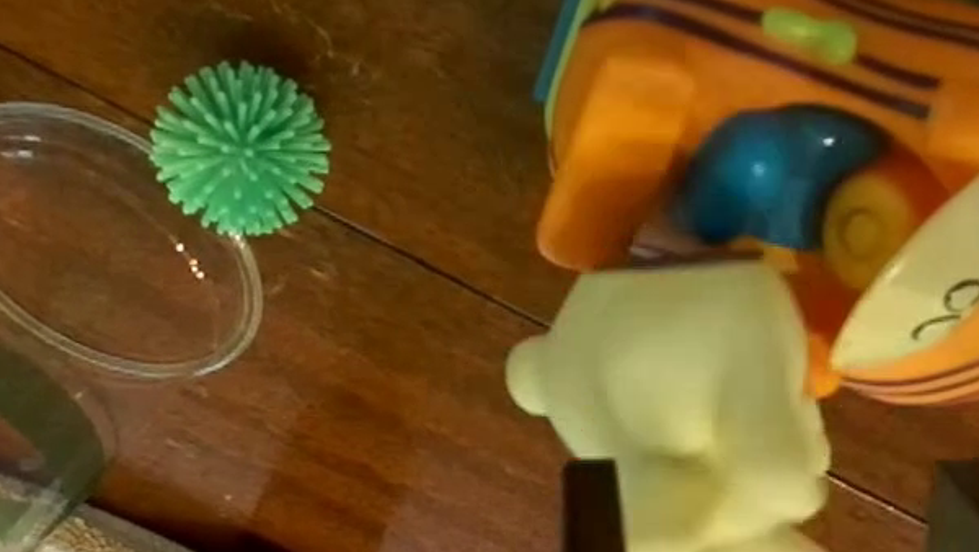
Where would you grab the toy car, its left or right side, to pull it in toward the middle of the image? left
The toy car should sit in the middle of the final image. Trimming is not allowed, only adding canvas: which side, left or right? right
